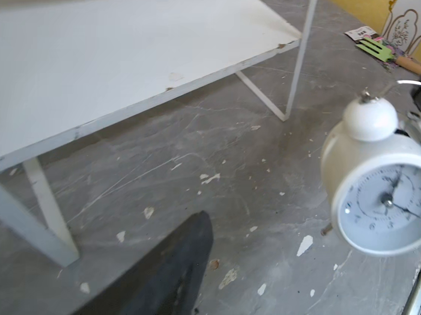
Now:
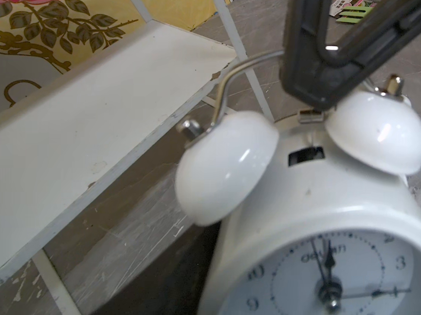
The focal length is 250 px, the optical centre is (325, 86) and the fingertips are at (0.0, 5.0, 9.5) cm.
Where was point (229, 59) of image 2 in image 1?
[293, 38]
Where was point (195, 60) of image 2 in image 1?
[263, 26]
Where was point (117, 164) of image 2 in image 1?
[192, 81]
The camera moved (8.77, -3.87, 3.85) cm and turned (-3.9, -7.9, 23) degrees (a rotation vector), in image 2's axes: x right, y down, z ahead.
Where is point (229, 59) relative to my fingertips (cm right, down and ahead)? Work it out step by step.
Match in image 1: (293, 38)
Lens distortion: small
Corrected for the turn = (293, 38) rotated by (3.9, 7.9, -23) degrees = (307, 31)
Parallax in x = 307 - 229 = 78 px
Pixels from centre = 307 - 325 = -18 px
Depth = (focal length * move right - pixels from centre * move ahead) / parallax = (250 * 8.77 - (-18) * 3.85) / 78 = (2192.5 - (-69.3)) / 78 = 2261.8 / 78 = 29.0 cm
Right of the camera = (x - centre x) * depth / focal length = (229 - 325) * 29.0 / 250 = -11.1 cm
Down from the camera = (y - centre y) * depth / focal length = (59 - 86) * 29.0 / 250 = -3.1 cm
From the fingertips = (right, down, depth) - fingertips = (-11.1, -3.1, 29.0) - (0.0, 5.0, 9.5) = (-11.1, -8.1, 19.5) cm
Between the fingers? no
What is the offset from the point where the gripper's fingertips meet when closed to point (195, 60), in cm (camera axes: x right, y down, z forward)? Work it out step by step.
Match in image 1: (263, 26)
Lens distortion: small
Corrected for the turn = (263, 26) rotated by (3.9, 7.9, -23) degrees = (276, 32)
Parallax in x = 276 - 195 = 81 px
Pixels from centre = 276 - 325 = -49 px
Depth = (focal length * move right - pixels from centre * move ahead) / parallax = (250 * 8.77 - (-49) * 3.85) / 81 = (2192.5 - (-188.65)) / 81 = 2381.15 / 81 = 29.4 cm
Right of the camera: about -15.4 cm
Down from the camera: about -2.9 cm
From the fingertips = (right, down, depth) - fingertips = (-15.4, -2.9, 29.4) - (0.0, 5.0, 9.5) = (-15.4, -7.9, 19.9) cm
Between the fingers? no
